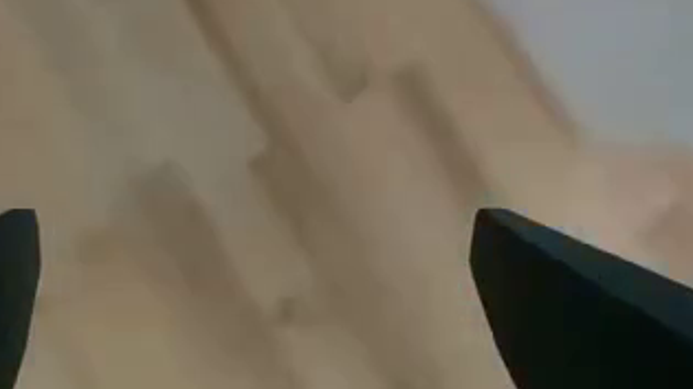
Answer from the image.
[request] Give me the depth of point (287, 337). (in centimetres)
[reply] Estimated at 35.0 centimetres.
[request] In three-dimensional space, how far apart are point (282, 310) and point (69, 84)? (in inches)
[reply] The distance is about 5.9 inches.
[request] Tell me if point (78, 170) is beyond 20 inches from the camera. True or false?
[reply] false
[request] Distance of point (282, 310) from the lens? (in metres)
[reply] It's about 0.349 metres away.
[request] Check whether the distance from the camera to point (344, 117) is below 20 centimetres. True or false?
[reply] false
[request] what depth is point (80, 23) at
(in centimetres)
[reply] Depth: 32.8 centimetres.
